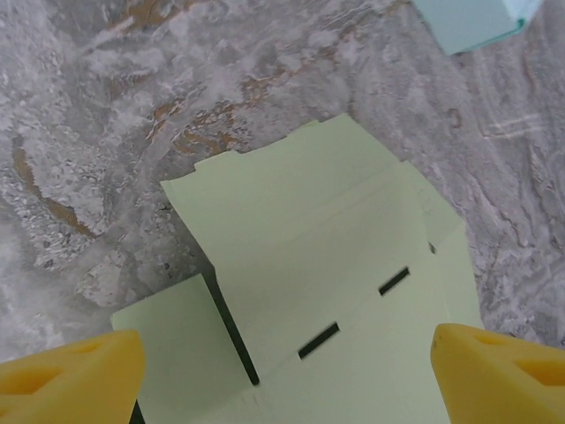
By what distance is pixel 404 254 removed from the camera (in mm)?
155

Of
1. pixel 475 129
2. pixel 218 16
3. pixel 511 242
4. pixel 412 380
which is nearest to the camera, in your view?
pixel 218 16

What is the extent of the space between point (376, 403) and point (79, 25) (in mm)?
184

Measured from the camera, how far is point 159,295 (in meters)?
0.128

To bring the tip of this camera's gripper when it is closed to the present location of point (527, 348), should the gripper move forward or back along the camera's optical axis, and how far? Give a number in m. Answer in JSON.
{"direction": "back", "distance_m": 0.019}

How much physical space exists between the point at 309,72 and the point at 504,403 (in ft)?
0.470

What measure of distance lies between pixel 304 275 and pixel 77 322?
0.271 ft

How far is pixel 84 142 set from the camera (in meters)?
0.119

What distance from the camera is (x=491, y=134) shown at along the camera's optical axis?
0.766ft

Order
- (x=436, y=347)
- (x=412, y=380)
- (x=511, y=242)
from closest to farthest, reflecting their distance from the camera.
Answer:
(x=436, y=347) → (x=412, y=380) → (x=511, y=242)

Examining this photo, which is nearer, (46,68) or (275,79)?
(46,68)

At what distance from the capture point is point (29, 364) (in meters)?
0.072

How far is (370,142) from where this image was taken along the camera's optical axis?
6.29 inches

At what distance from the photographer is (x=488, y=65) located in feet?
0.747

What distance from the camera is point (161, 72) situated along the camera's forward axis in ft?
0.427

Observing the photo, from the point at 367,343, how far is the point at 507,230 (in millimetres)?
171

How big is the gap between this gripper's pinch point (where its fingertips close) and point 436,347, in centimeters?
4.0

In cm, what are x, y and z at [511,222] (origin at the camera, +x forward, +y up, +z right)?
(25.2, -0.7, 16.8)

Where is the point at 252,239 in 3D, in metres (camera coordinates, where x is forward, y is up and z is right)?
(0.117, -0.009, -0.011)

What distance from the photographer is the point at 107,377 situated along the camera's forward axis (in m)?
0.077

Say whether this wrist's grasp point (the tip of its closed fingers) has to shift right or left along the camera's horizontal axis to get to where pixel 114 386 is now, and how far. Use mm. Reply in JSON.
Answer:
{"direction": "left", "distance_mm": 41}

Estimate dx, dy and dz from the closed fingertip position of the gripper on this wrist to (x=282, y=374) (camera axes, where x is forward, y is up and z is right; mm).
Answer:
(31, -23, -1)

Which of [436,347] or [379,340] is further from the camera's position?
[379,340]

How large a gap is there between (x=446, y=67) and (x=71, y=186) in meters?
0.209

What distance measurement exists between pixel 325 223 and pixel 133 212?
0.236 feet

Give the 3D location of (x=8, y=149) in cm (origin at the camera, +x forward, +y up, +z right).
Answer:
(10.9, 2.0, -8.8)

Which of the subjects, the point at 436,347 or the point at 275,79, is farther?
the point at 275,79
